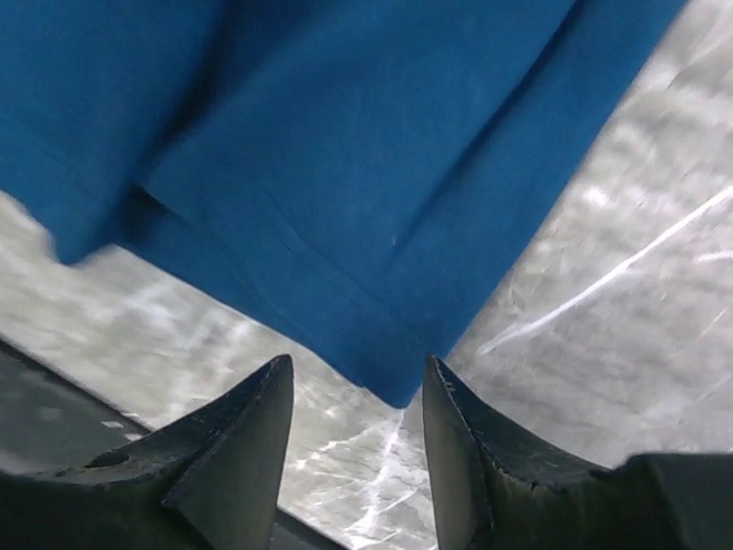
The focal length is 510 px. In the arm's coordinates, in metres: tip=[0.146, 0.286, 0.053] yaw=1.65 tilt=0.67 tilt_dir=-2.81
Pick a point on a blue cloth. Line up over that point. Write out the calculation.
Blue cloth: pixel (341, 165)
Going straight down, the gripper lands at: (378, 337)
Offset right in the image ≈ -0.010 m
Offset up in the image ≈ 0.060 m
Image right, in the arm's axes = (cos(yaw), sin(yaw)) = (cos(1.65), sin(1.65)) = (-0.079, 0.997)
Image up, in the arm's axes = (-sin(yaw), cos(yaw)) = (-0.997, -0.079)
Move = offset right × image right + offset up × image up = -0.010 × (-0.079, 0.997) + 0.060 × (-0.997, -0.079) = (-0.059, -0.015) m
Goal = tip + move = (0.146, 0.286) + (-0.059, -0.015) = (0.087, 0.271) m
Distance to move = √((-0.059)² + (-0.015)²) = 0.061 m
Lined up before moving (within 0.02 m)? 0.061 ≥ 0.02, so no
